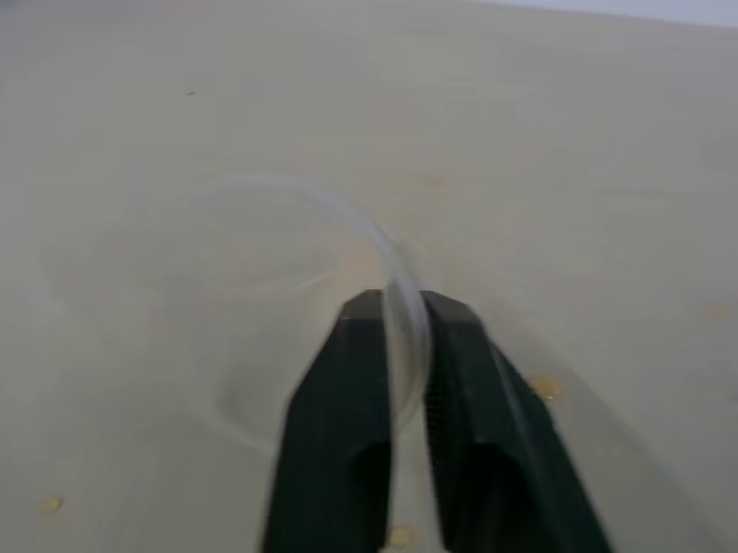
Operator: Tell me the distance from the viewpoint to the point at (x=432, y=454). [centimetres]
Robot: around 7.6 centimetres
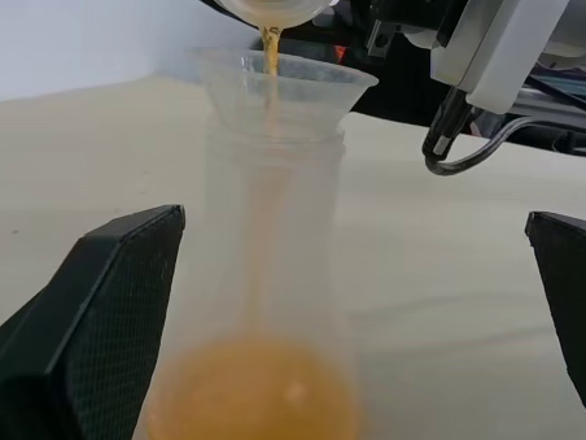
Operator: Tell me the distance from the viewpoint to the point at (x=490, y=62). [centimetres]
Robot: around 16.7 centimetres
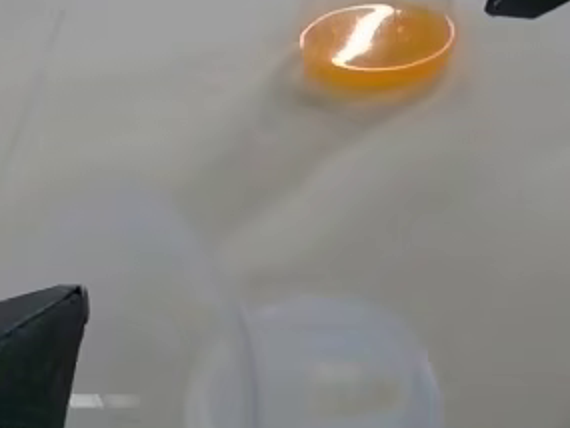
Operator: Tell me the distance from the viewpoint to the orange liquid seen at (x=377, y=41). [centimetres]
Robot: around 44.8 centimetres
